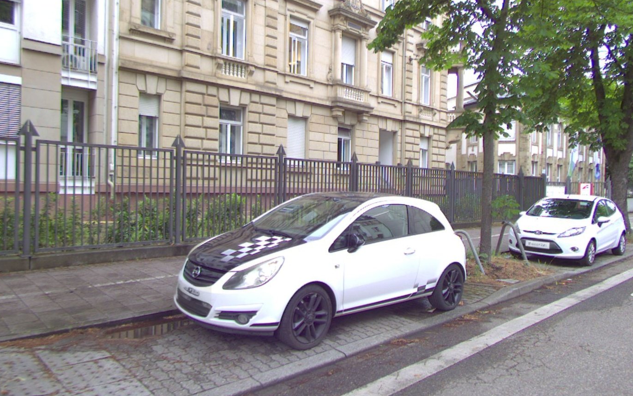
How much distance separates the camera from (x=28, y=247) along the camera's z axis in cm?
684

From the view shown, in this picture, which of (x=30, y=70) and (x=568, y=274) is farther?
(x=30, y=70)

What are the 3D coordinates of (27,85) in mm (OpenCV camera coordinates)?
(-7686, -2880, 11718)

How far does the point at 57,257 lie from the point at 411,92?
19.9 meters

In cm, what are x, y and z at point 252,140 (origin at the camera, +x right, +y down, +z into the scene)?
(-236, -204, 1671)

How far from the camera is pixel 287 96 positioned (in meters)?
18.0

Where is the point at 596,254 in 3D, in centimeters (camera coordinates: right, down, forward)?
(602, 117, 1025)

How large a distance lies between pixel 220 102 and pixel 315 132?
15.4 ft

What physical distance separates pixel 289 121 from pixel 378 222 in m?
12.3

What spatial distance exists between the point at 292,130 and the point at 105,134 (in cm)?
757

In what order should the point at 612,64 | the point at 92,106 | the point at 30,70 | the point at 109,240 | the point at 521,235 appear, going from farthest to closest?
the point at 612,64 → the point at 92,106 → the point at 30,70 → the point at 521,235 → the point at 109,240

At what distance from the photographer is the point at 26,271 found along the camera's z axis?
21.8 ft

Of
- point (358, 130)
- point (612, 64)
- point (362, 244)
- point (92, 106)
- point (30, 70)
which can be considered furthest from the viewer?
point (358, 130)

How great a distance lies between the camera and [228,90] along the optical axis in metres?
16.0

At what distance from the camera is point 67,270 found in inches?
269

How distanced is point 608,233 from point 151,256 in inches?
391

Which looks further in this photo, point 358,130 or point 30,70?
point 358,130

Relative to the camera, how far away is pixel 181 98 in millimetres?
14872

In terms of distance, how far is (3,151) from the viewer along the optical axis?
11.4 m

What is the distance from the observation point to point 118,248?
7.80 m

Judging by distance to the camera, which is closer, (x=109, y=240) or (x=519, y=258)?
(x=109, y=240)

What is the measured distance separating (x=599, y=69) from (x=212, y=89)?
1287 cm

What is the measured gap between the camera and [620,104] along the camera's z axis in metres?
15.5
